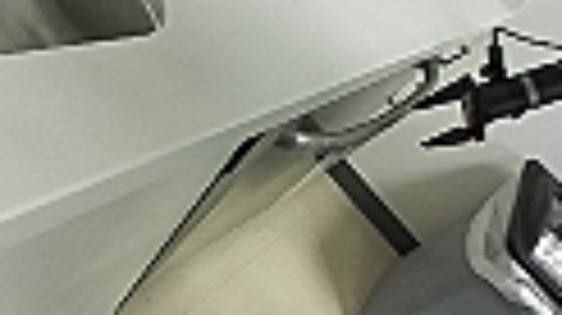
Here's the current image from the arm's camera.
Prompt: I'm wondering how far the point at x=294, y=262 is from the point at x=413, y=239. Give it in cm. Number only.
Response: 57.4

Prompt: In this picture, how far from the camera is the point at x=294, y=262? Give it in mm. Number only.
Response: 1467

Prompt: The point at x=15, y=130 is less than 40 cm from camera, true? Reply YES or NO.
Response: YES.

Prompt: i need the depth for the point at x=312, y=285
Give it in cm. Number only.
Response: 144.8

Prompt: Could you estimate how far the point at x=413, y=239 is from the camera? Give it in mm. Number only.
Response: 1745

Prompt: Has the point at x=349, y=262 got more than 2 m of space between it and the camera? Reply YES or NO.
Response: NO.

